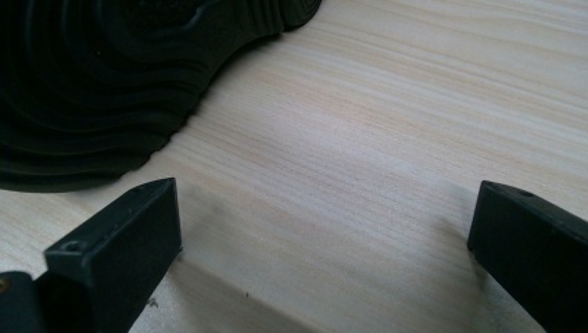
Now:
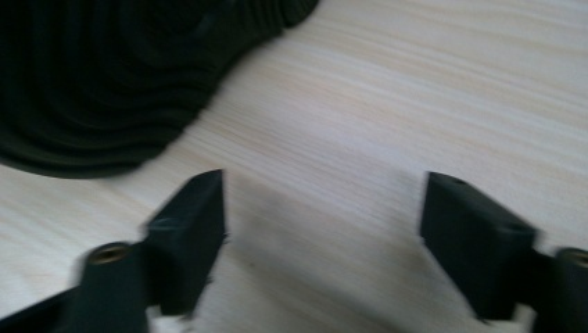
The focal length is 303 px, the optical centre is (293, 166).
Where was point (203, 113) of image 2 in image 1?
[192, 119]
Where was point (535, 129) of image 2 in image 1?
[559, 139]
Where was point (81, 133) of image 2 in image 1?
[43, 136]
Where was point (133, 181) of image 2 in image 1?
[109, 195]
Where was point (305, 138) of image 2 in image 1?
[308, 147]
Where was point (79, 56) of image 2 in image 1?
[41, 39]
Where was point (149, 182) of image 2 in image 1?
hidden
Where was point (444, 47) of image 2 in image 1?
[454, 53]
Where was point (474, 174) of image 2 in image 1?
hidden
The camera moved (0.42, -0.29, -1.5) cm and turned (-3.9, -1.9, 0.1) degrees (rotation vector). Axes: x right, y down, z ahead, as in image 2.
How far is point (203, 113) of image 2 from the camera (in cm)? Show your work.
In image 1: (192, 119)
Lens distortion: small
Corrected for the turn = (192, 119) rotated by (3.9, 1.9, -0.1) degrees = (202, 98)
Shift in y = 98 - 113 = -15 px
Pixels from centre = 98 - 166 = -68 px
Depth = (focal length * move down - pixels from centre * move ahead) / shift = (303 * (-0.29) - (-68) * (-1.5)) / (-15) = (-87.87 - 102) / (-15) = -189.87 / (-15) = 12.7 cm
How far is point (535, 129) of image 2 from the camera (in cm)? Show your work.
In image 1: (559, 139)
Lens distortion: small
Corrected for the turn = (559, 139) rotated by (3.9, 1.9, -0.1) degrees = (580, 116)
Shift in x = 580 - 535 = 45 px
Pixels from centre = 580 - 293 = 287 px
Depth = (focal length * move right - pixels from centre * move ahead) / shift = (303 * 0.42 - 287 * (-1.5)) / 45 = (127.26 - (-430.5)) / 45 = 557.76 / 45 = 12.4 cm
